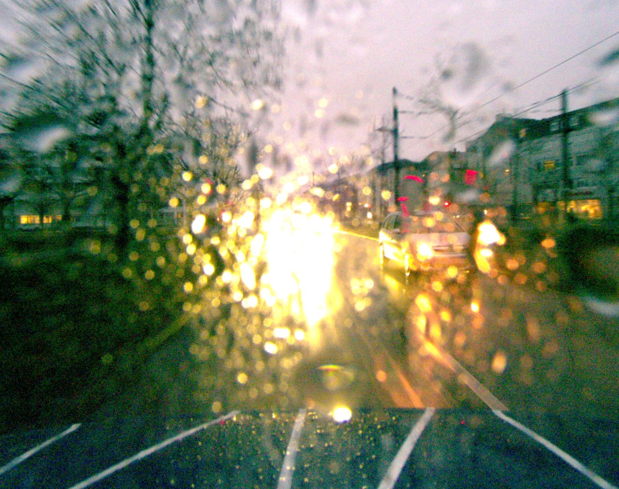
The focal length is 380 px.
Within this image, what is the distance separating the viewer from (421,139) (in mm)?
20783

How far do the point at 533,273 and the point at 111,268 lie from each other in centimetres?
1171

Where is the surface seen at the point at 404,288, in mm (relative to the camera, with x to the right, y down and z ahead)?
(2369, 1073, 9536)

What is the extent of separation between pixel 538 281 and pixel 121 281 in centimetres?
987

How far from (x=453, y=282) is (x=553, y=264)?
3323 mm

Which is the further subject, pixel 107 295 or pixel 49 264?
pixel 49 264

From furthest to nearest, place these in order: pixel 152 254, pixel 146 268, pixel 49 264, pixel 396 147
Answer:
pixel 396 147 → pixel 152 254 → pixel 49 264 → pixel 146 268

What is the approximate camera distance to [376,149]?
24307mm

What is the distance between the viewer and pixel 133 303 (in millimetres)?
7113

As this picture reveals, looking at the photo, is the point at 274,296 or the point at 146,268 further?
the point at 146,268

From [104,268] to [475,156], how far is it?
77536 millimetres

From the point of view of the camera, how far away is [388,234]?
10.9m

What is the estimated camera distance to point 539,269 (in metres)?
9.11

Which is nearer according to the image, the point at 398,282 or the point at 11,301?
the point at 11,301

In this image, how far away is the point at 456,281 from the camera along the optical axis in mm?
9381

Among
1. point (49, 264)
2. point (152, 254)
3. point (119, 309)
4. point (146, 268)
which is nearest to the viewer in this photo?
point (119, 309)

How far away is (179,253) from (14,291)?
8.20 metres

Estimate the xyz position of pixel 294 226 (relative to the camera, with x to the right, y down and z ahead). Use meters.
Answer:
(-0.82, -1.01, 20.29)

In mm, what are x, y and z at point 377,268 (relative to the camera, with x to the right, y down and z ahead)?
(2077, 691, 11564)

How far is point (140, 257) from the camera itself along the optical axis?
1578 centimetres

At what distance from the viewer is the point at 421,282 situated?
31.1 feet

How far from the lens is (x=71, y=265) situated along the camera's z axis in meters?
13.4

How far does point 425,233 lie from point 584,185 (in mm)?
61097
